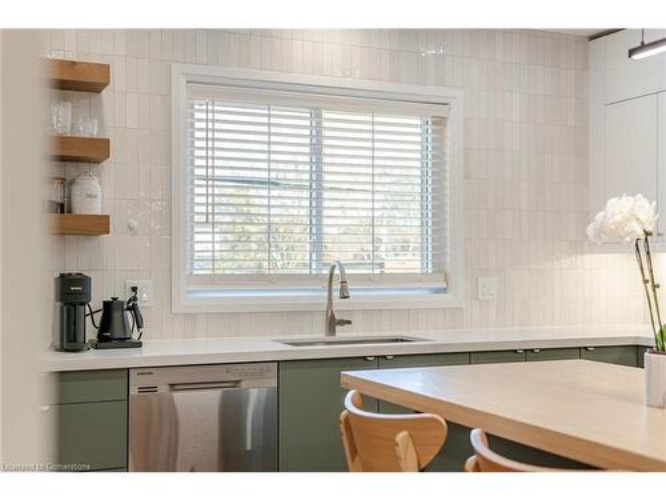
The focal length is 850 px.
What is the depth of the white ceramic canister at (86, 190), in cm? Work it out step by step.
Edges: (86, 172), (86, 214)
Real size ≈ 17.9 cm
Size in the image = 214 - 172 = 42 px
Depth = focal length * real size / size in the image = 850 * 17.9 / 42 = 362.3 cm
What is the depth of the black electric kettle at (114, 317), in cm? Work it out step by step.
Edges: (132, 286), (132, 348)
Real size ≈ 26.0 cm
Size in the image = 348 - 286 = 62 px
Depth = focal length * real size / size in the image = 850 * 26.0 / 62 = 356.5 cm
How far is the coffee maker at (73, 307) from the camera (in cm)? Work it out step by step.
Edges: (73, 272), (71, 351)
Real size ≈ 31.4 cm
Size in the image = sqrt((73 - 71)^2 + (351 - 272)^2) = 79 px
Depth = focal length * real size / size in the image = 850 * 31.4 / 79 = 337.8 cm
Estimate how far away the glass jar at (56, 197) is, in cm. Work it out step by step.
Edges: (56, 177), (56, 214)
Real size ≈ 15.8 cm
Size in the image = 214 - 177 = 37 px
Depth = focal length * real size / size in the image = 850 * 15.8 / 37 = 363.0 cm
